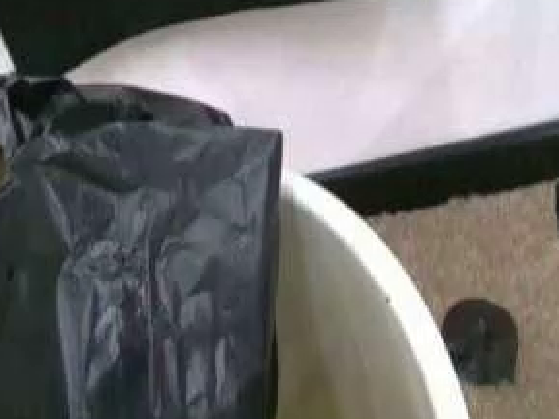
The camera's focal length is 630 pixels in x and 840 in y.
The image puts point (65, 20) at a depth of 437 millimeters.
In camera coordinates, point (474, 113) has a depth of 545 millimeters.
Judging by eye, point (556, 167) is 578 millimeters from the camera.
